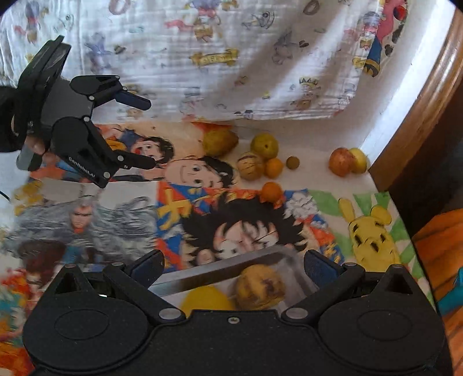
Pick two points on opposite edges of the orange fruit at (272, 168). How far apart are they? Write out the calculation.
Physical span ≈ 3.8 cm
Edge pixels: (268, 177), (278, 158)
Span in pixels = √((278 − 268)² + (177 − 158)²) = 21 px
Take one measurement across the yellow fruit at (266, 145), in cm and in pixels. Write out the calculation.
Physical span ≈ 5.1 cm
Edge pixels: (254, 137), (277, 153)
Span in pixels = √((277 − 254)² + (153 − 137)²) = 28 px
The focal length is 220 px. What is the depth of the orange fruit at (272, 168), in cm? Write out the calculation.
Distance from the camera = focal length × physical span ÷ span in pixels = 220 × 3.8 ÷ 21 = 39.8 cm
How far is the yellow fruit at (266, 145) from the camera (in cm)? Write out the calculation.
Distance from the camera = focal length × physical span ÷ span in pixels = 220 × 5.1 ÷ 28 = 40.1 cm
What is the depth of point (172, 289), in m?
0.217
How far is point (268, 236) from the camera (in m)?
0.303
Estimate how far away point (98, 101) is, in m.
0.208
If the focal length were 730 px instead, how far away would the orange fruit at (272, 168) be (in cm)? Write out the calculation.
Distance from the camera = focal length × physical span ÷ span in pixels = 730 × 3.8 ÷ 21 = 132.1 cm
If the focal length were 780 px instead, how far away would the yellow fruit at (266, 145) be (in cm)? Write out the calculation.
Distance from the camera = focal length × physical span ÷ span in pixels = 780 × 5.1 ÷ 28 = 142.1 cm
